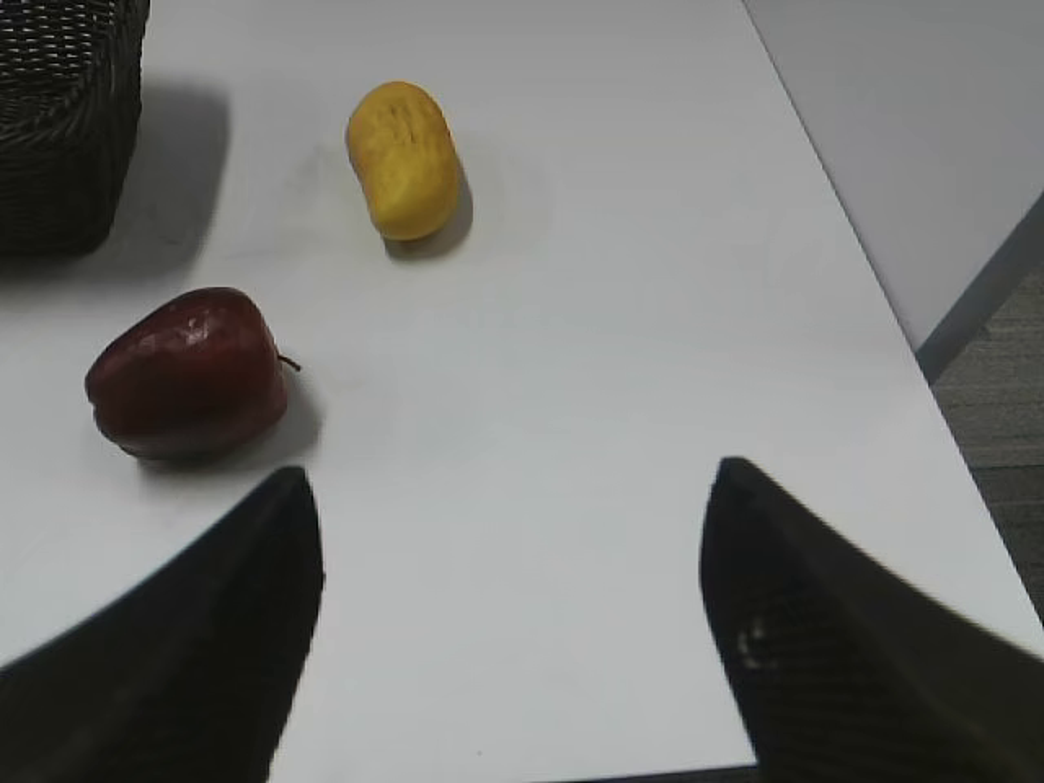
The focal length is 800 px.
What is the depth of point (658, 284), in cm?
46.8
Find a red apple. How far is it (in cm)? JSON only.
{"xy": [188, 372], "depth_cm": 34.9}
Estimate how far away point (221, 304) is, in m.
0.365
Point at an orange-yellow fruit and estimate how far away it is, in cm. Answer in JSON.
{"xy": [403, 159], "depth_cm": 46.3}
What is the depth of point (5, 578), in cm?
35.5
